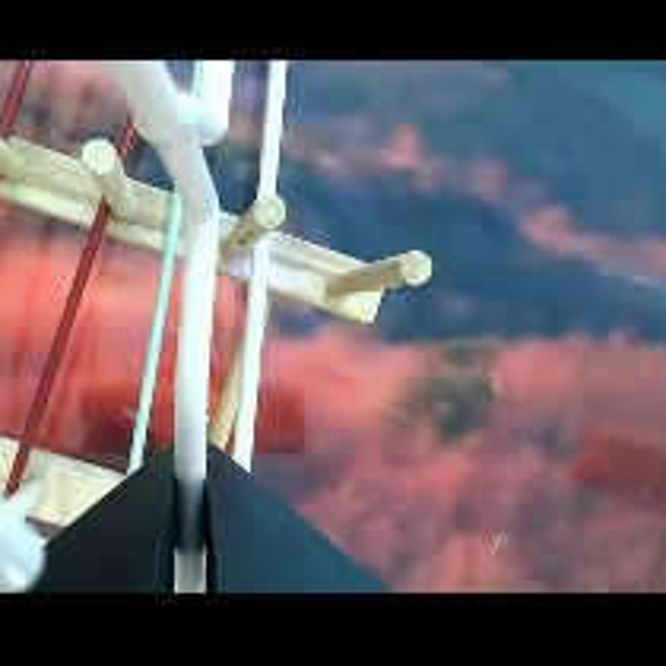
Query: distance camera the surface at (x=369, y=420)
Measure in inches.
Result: 11.3 inches
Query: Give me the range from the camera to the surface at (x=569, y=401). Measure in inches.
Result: 11.3 inches
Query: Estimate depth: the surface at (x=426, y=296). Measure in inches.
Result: 11.2 inches
